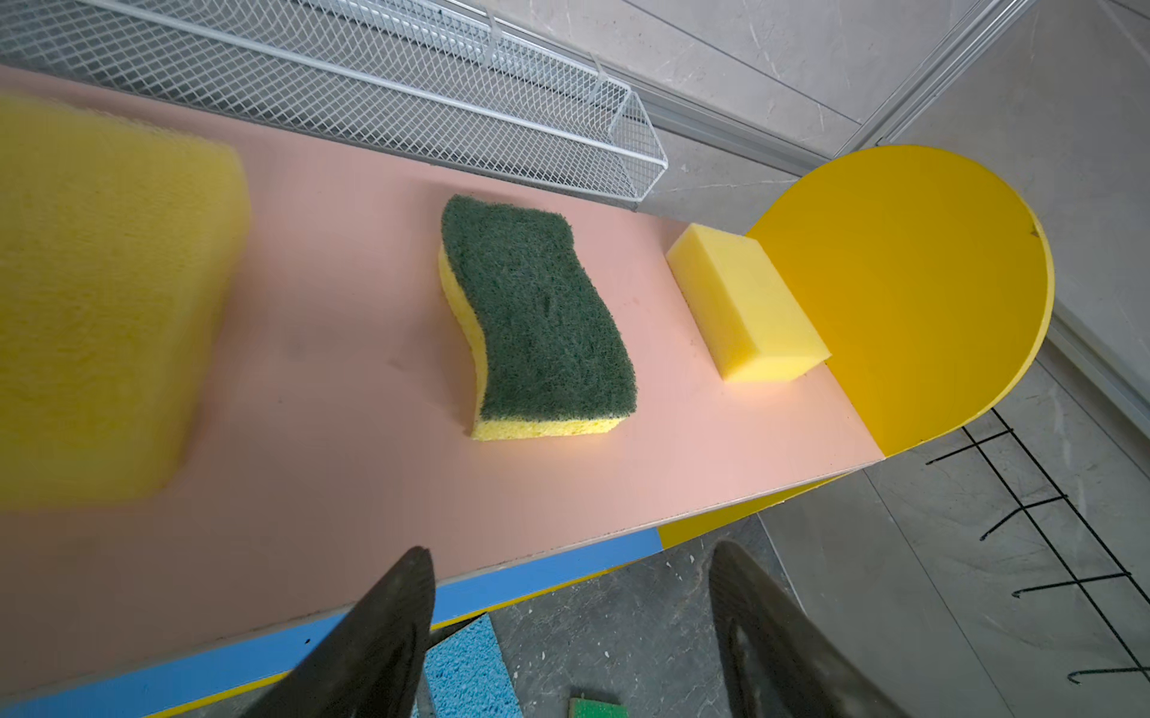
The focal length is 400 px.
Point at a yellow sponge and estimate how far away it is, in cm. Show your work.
Pixel: (121, 198)
Edges: (124, 120), (124, 498)
Size in pixels = 498 - 120 = 378 px
Real size ≈ 11.4 cm
Depth = focal length × real size / size in pixels = 400 × 11.4 / 378 = 12.1 cm
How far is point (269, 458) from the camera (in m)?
0.123
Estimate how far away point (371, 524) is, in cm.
12.5
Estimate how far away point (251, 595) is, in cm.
10.5
